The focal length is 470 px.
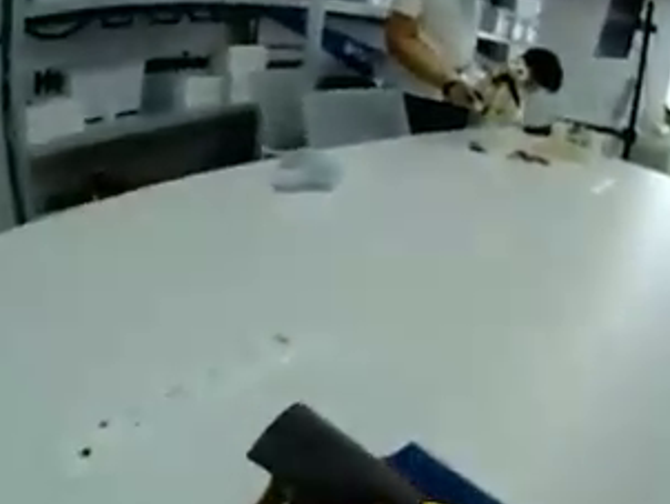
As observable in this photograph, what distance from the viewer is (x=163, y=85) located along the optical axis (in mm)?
2200

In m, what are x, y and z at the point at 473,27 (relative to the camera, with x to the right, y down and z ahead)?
(0.484, -0.854, 1.577)

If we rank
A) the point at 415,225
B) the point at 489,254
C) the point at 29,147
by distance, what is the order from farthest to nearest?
the point at 29,147
the point at 415,225
the point at 489,254

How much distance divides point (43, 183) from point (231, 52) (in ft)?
3.732

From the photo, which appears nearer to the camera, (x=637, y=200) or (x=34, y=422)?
(x=34, y=422)

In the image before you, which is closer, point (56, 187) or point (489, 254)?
point (489, 254)

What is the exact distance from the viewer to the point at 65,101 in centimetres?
163.7

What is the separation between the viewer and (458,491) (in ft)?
0.970

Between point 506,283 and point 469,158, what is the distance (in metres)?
0.737

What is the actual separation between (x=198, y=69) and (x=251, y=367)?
2.568 meters

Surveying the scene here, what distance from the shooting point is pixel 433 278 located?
61.1 cm

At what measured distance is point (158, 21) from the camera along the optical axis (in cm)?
229.5

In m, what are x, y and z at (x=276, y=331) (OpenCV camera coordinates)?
(-0.063, 0.083, 0.491)

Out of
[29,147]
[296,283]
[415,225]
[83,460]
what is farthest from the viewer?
[29,147]

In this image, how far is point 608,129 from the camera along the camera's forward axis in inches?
66.19

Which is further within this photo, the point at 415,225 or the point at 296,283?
the point at 415,225

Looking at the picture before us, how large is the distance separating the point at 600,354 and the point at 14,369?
643mm

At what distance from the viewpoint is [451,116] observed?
5.404 ft

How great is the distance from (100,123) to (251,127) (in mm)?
1141

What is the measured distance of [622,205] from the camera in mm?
1005

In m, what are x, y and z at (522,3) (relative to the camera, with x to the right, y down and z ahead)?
(1.744, -2.541, 3.983)

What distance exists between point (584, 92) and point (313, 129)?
4510 mm

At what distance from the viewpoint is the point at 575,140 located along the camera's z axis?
5.104ft
